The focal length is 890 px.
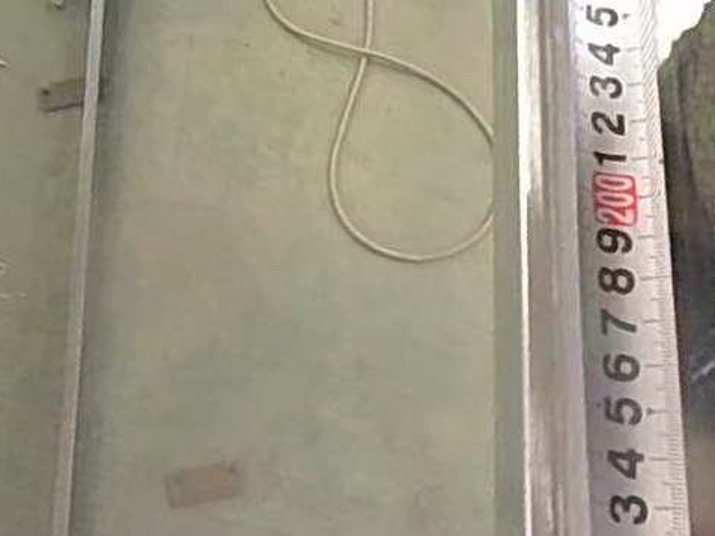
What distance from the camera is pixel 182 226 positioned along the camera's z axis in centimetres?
115.1

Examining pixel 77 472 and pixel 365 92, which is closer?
pixel 77 472

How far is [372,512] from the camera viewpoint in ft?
3.476

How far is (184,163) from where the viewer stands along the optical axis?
3.918 feet

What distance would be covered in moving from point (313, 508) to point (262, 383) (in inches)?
6.49

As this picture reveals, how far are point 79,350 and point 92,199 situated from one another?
0.198 m

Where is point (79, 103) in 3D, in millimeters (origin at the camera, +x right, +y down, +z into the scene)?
(-378, -224, 1205)

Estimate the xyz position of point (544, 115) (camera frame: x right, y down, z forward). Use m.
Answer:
(0.045, -0.037, 0.218)

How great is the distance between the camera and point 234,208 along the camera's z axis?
3.813 feet

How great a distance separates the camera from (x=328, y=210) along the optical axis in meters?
1.167

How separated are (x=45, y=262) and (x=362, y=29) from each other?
21.06 inches

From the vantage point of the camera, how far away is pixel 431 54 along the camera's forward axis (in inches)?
49.23

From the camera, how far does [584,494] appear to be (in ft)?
0.607

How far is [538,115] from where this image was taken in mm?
219

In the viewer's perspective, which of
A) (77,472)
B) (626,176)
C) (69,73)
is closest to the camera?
(626,176)

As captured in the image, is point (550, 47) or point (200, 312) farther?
point (200, 312)

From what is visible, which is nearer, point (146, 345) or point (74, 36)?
point (146, 345)

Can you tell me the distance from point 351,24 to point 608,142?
108.8 cm

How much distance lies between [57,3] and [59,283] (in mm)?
417

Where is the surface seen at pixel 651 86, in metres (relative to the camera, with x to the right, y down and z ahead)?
(0.071, -0.044, 0.219)

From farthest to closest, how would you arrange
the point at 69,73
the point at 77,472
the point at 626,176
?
the point at 69,73 > the point at 77,472 > the point at 626,176

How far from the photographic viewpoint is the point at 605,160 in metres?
0.214

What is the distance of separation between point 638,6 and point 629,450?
0.112m
